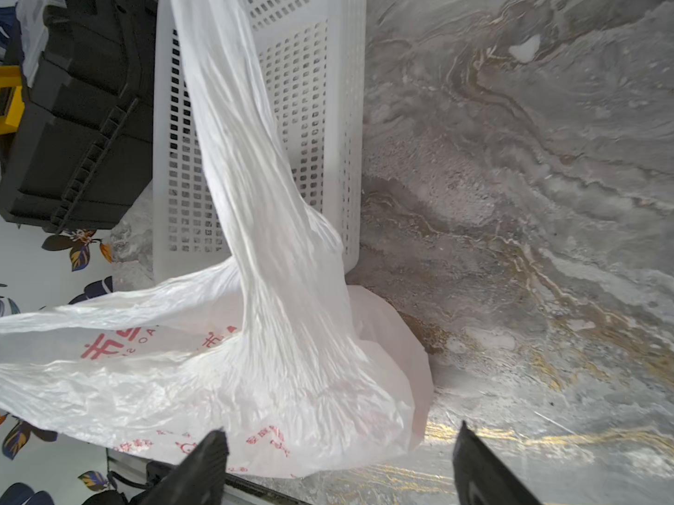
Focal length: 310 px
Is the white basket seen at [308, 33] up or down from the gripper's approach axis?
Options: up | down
up
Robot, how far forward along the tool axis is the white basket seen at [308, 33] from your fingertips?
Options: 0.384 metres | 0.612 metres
0.384 metres
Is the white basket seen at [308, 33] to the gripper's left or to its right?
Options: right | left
left
